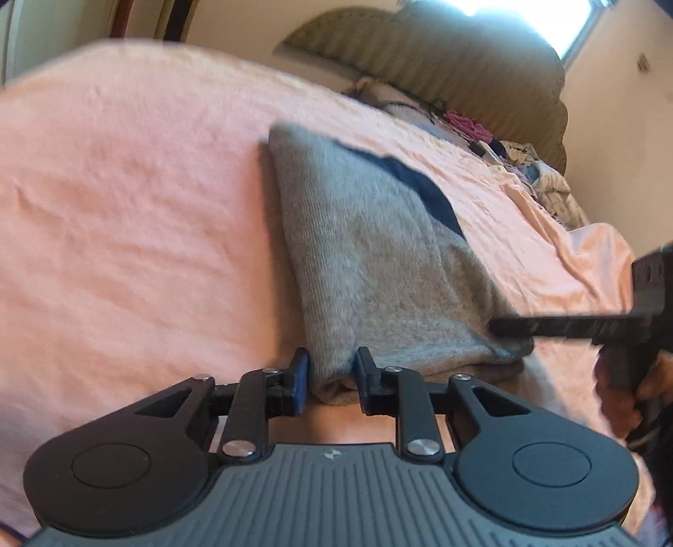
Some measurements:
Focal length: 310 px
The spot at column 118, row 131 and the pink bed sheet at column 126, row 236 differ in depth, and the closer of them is the pink bed sheet at column 126, row 236.
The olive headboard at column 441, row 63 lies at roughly 116.3 centimetres from the camera.
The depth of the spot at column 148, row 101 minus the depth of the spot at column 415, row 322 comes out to 8.6 centimetres.
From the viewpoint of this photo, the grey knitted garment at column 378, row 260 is 20.4 centimetres away.
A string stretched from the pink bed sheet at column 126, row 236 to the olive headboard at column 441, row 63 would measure 155.1 centimetres.
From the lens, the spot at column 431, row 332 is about 19.3 centimetres away.
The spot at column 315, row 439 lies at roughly 14.4 centimetres from the camera.
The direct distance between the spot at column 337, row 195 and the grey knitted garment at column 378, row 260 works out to 5.7 centimetres.
